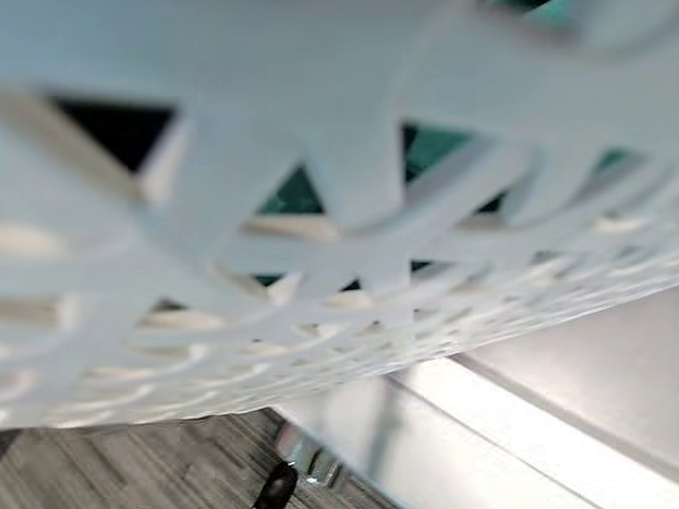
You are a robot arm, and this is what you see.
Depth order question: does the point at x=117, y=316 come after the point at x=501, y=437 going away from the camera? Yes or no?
No
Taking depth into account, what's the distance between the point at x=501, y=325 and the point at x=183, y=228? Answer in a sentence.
It's about 12.9 centimeters.
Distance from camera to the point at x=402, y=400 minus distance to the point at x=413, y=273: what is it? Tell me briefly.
Roughly 10.9 centimeters.
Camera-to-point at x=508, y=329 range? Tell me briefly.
Roughly 14.4 centimeters from the viewpoint.
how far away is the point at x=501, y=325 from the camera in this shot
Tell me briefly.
Looks like 13.3 centimeters.
